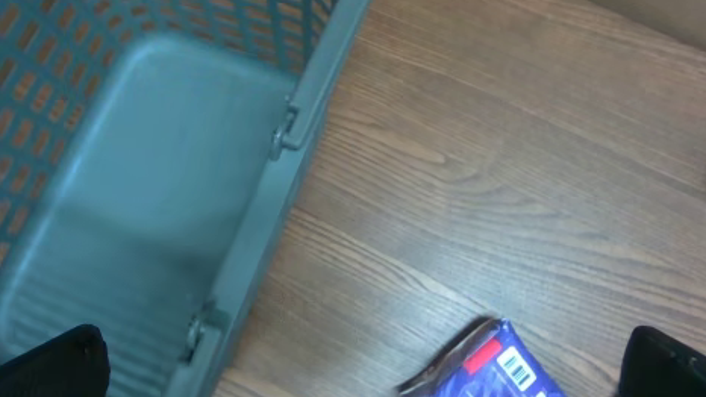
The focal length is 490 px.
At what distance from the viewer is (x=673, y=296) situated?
19.71 inches

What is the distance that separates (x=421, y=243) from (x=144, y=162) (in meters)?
0.299

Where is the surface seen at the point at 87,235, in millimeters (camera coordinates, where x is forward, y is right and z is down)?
(494, -266, 37)

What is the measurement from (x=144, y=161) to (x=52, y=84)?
0.111 meters

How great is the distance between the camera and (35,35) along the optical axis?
1.292ft

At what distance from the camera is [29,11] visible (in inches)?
14.76

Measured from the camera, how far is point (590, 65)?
553 millimetres

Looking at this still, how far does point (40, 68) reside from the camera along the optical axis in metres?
0.415

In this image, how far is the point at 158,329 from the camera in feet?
1.560

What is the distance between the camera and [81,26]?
0.446 m

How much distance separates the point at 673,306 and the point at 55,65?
63.8 cm

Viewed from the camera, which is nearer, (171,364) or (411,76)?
(171,364)

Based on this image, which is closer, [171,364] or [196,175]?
[171,364]

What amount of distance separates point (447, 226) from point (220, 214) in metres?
0.233

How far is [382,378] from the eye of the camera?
48.5cm

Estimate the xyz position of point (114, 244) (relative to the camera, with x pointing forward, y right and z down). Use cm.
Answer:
(49.2, -23.8, 4.6)

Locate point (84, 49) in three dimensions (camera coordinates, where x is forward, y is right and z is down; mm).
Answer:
(465, -257, -143)

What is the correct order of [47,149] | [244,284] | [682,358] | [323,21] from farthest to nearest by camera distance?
[47,149] → [323,21] → [244,284] → [682,358]

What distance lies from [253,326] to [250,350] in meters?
0.023

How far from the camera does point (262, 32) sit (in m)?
0.459

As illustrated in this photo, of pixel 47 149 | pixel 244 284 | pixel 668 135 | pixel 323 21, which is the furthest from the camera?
pixel 668 135

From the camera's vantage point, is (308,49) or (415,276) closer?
(308,49)

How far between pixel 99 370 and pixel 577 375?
0.494 metres
